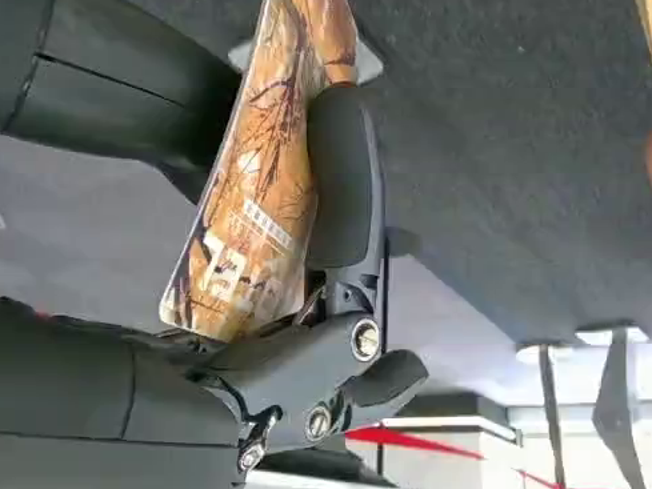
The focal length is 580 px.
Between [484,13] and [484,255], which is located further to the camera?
[484,255]

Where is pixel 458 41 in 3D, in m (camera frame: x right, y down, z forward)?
(0.326, -0.503, 1.419)

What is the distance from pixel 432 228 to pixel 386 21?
43.46 inches

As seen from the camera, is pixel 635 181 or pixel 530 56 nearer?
pixel 530 56

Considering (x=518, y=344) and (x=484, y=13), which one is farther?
(x=518, y=344)

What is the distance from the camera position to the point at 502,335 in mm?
3445

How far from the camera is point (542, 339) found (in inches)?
135.80

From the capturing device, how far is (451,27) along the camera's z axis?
137.8 cm

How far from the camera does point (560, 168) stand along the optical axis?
1877mm

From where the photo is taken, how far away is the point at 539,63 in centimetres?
146.0

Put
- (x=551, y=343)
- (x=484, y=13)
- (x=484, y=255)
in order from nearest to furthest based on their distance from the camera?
1. (x=484, y=13)
2. (x=484, y=255)
3. (x=551, y=343)

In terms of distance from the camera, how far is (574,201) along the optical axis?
2.061m

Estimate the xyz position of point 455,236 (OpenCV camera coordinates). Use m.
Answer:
(0.525, -0.035, 2.381)

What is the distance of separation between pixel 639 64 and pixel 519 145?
417 mm

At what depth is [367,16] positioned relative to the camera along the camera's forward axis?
1.364 m

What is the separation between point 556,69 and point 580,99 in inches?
5.90

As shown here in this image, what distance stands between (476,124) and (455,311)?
5.278 feet

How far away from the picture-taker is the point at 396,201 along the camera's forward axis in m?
2.167

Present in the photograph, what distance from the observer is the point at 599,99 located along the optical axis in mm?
1568

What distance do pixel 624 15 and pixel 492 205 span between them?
35.99 inches

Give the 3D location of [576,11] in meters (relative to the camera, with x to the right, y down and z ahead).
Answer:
(0.568, -0.531, 1.303)

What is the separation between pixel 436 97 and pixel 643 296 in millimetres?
1771

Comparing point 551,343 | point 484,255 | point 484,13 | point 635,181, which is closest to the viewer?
point 484,13
